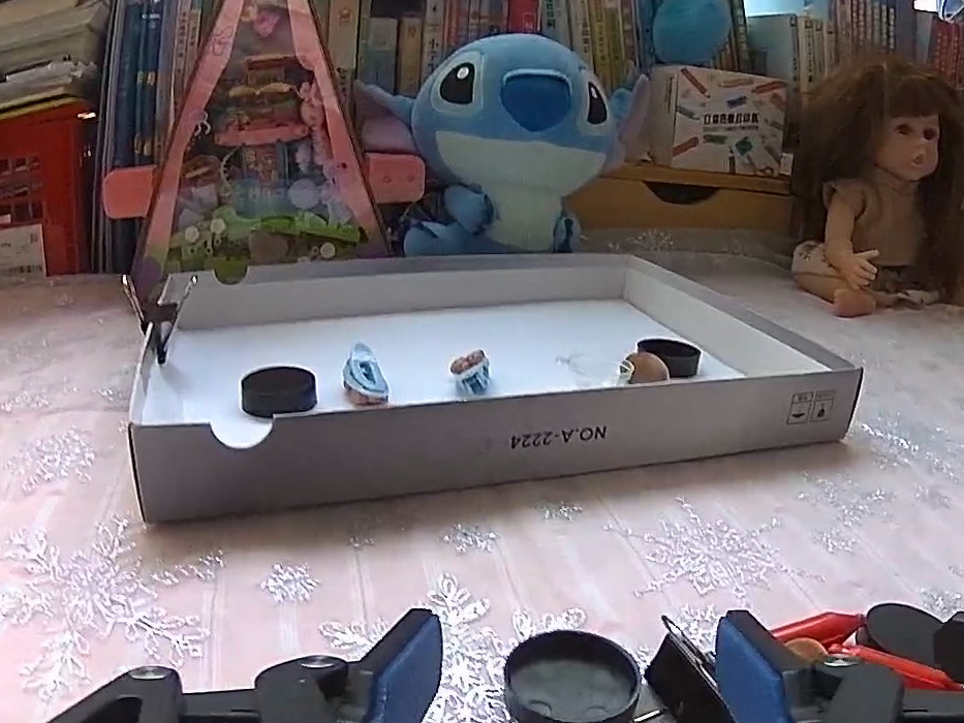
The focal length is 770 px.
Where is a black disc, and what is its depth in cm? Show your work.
Position in the image: (571, 698)
Endpoints: (503, 674), (641, 697)
Size in pixels = √((641 − 503)² + (697 − 674)²) = 140 px
Actual size ≈ 3.4 cm
Distance from the camera = focal length × actual size ÷ size in pixels = 770 × 3.4 ÷ 140 = 18.7 cm
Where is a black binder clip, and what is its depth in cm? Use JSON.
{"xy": [693, 703], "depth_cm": 17.4}
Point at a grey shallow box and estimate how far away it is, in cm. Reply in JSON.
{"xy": [487, 450], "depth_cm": 26.8}
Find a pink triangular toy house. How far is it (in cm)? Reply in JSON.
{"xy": [259, 130], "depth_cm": 44.7}
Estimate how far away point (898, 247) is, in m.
0.64
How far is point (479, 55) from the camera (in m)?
0.48
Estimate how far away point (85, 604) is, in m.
0.18
